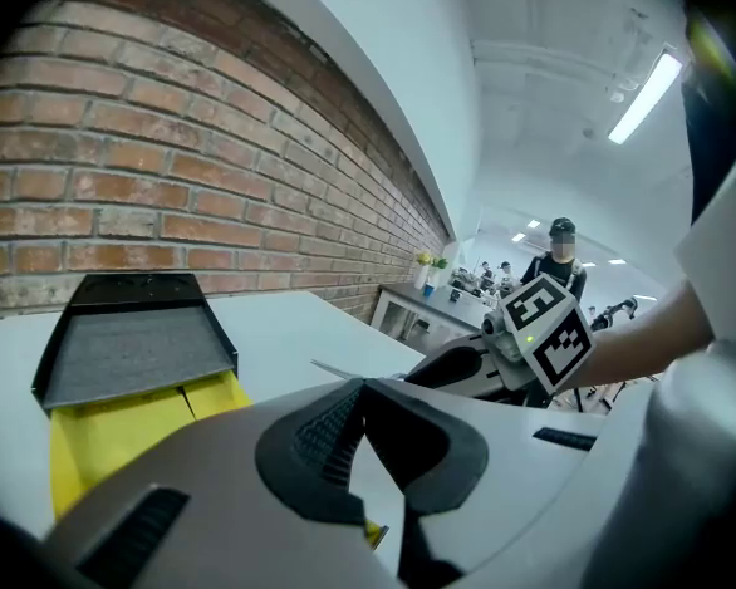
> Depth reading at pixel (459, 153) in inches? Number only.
45.9
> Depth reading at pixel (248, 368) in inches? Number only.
9.4
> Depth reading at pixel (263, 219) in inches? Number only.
16.0
